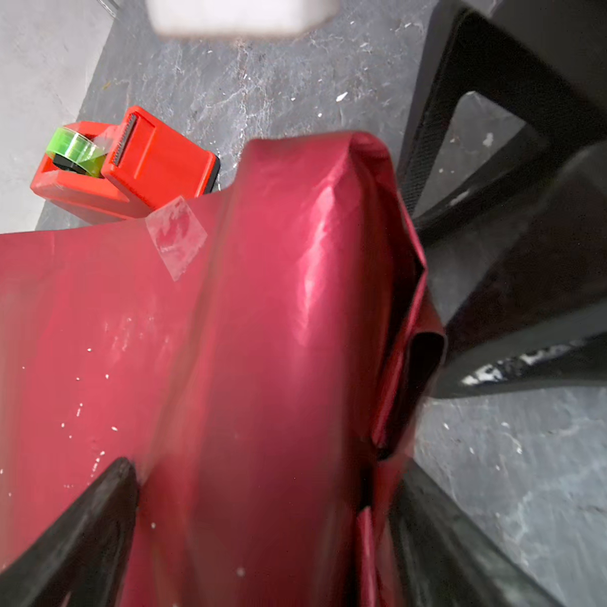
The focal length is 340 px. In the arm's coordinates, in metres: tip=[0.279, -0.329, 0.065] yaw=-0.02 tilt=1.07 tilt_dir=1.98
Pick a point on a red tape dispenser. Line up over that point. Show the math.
Red tape dispenser: at (134, 163)
Spot straight below the gripper: (260, 485)
Gap right in the image: about -0.087 m
Gap up in the image: about 0.159 m
Image right, in the arm's axes = (cos(yaw), sin(yaw)) = (cos(-0.02), sin(-0.02)) = (1.000, -0.020)
Image up, in the arm's axes = (-sin(yaw), cos(yaw)) = (0.020, 1.000)
Move = gap right * image right + gap up * image up = -0.087 * (1.000, -0.020) + 0.159 * (0.020, 1.000) = (-0.084, 0.161) m
Target = tip + move = (0.279, -0.329) + (-0.084, 0.161) = (0.195, -0.168) m
Distance to move = sqrt((-0.084)^2 + 0.161^2) = 0.182 m
Lined up to begin with (within 0.02 m)? 0.182 >= 0.02, so no
